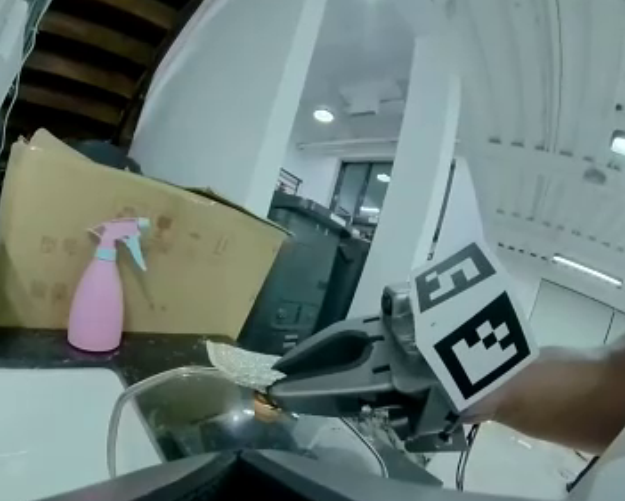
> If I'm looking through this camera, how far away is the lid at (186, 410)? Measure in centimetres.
24.3 cm from the camera.
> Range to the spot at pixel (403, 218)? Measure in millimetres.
I'd say 1452 mm.
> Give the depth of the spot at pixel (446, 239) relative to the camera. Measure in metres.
The spot at pixel (446, 239) sits about 5.364 m away.
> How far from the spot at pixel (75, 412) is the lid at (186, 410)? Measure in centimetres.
Close to 12.6 cm.
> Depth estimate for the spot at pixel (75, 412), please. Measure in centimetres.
Somewhere near 16.8 cm.
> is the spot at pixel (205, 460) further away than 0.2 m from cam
No.
